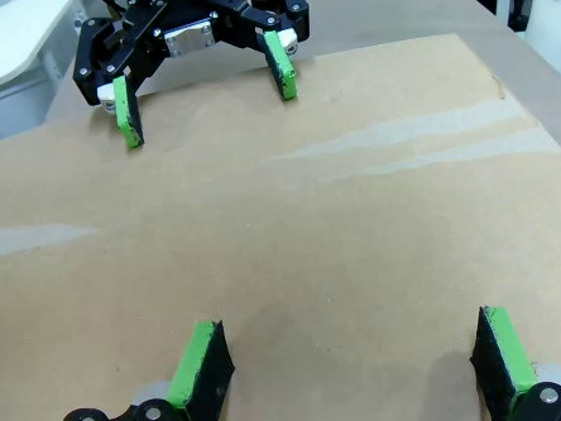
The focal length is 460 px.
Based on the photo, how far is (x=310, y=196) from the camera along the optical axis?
8.03 inches

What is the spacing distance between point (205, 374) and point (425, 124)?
16.5 centimetres

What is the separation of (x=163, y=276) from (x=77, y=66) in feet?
0.500

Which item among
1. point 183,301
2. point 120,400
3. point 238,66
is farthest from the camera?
point 238,66

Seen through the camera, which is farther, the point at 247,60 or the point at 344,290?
the point at 247,60

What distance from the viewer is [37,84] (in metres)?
0.952

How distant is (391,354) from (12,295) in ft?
0.558

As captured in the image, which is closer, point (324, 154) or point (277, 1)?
point (324, 154)

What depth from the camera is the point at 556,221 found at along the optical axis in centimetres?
16.8

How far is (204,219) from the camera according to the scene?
0.205 meters

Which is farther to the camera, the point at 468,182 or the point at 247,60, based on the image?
the point at 247,60

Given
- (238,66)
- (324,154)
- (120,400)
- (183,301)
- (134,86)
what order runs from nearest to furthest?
(120,400), (183,301), (324,154), (134,86), (238,66)

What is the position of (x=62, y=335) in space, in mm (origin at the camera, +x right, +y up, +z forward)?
(-91, -52, 172)

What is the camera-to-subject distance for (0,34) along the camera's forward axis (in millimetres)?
854

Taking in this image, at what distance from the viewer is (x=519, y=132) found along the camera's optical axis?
8.18 inches

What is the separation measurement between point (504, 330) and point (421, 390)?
3.8cm

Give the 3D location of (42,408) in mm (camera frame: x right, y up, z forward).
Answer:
(-93, -77, 151)

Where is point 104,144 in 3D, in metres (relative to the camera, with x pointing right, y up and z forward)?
(-0.105, 0.038, 0.259)

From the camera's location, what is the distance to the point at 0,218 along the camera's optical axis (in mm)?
230

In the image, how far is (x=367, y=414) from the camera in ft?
0.445

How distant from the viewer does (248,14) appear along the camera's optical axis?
26.0 centimetres

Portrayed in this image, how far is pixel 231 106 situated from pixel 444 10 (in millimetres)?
421

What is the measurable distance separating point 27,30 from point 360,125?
2.936ft
